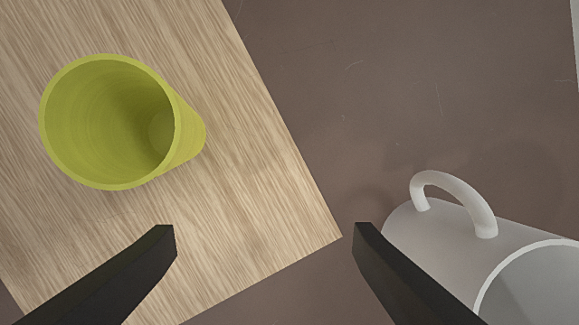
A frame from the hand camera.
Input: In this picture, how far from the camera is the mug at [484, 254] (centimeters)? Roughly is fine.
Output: 12
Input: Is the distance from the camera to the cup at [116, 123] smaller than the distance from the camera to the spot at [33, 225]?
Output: yes
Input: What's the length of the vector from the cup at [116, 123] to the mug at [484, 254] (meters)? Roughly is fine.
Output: 0.24
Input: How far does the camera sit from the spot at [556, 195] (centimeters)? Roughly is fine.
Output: 22
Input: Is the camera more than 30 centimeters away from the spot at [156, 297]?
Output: no
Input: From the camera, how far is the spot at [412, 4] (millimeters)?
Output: 199
